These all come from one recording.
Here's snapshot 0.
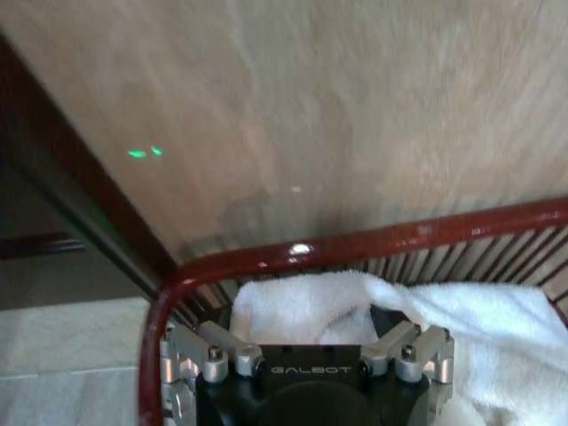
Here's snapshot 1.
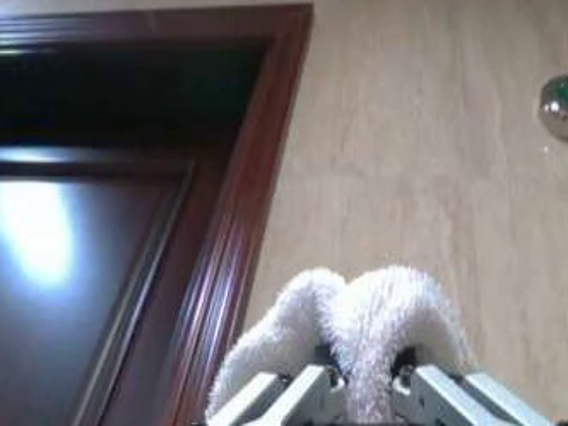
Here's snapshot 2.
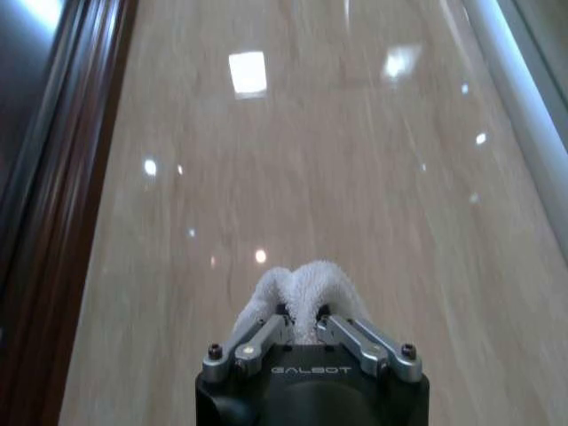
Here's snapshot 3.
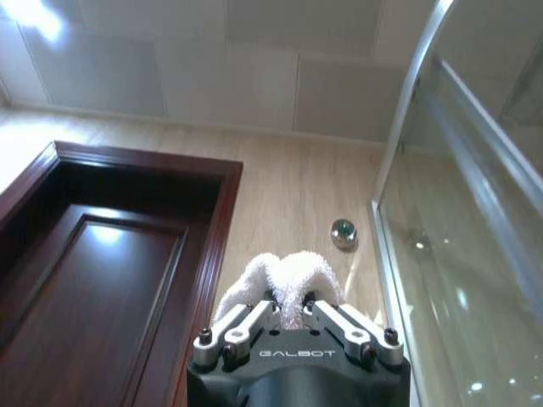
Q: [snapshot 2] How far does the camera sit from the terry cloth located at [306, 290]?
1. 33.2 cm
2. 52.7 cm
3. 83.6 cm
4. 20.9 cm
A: 4
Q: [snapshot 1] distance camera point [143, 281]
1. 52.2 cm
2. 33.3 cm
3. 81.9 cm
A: 3
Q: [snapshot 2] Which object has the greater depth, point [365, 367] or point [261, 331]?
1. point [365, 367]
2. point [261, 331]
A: 2
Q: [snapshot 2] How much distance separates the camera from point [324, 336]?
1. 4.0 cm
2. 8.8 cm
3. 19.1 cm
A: 3
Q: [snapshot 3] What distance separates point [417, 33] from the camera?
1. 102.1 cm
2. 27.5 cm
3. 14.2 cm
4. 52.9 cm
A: 1
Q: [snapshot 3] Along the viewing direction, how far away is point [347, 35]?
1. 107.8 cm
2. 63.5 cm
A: 1
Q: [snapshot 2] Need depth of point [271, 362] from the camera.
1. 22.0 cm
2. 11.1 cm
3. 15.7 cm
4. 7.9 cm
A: 3
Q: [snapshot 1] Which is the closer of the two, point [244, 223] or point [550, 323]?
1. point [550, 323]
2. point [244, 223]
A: 1
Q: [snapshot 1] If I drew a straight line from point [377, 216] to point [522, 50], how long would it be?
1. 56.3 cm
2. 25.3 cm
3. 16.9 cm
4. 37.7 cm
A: 4
